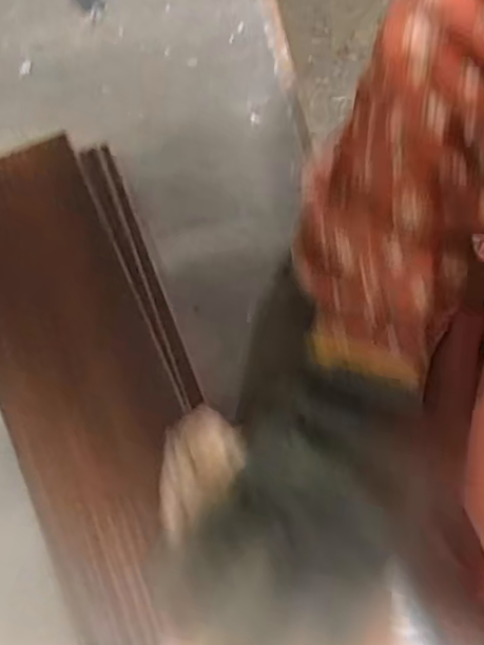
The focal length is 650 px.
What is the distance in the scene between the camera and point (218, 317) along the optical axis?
0.381 meters

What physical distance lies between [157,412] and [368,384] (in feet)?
0.333

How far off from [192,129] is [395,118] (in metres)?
0.160

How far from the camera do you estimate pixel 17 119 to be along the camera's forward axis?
0.411 m

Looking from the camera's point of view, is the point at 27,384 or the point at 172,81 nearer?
the point at 27,384

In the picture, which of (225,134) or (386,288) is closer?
(386,288)

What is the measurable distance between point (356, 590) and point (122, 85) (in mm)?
321

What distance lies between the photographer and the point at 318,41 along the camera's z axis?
1.414m

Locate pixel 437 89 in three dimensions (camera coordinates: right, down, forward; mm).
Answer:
(81, -98, 267)

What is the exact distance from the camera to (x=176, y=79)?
0.417 m

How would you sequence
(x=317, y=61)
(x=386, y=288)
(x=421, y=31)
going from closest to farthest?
(x=421, y=31), (x=386, y=288), (x=317, y=61)

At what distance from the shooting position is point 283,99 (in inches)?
16.17

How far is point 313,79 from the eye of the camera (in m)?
1.361

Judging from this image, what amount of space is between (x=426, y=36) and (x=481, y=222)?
8.2cm

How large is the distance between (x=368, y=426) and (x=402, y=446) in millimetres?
18

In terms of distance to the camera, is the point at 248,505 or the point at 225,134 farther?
the point at 225,134

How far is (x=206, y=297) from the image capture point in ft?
1.260

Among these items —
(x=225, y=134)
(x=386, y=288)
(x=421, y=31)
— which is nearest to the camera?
(x=421, y=31)

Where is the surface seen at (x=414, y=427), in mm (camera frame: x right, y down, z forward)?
(81, 48, 311)

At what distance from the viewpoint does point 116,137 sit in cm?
40.5

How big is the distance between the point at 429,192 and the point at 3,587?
28.5cm

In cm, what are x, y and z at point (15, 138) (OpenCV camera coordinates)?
(-14.5, -11.8, 40.6)

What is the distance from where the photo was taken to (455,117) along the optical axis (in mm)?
268
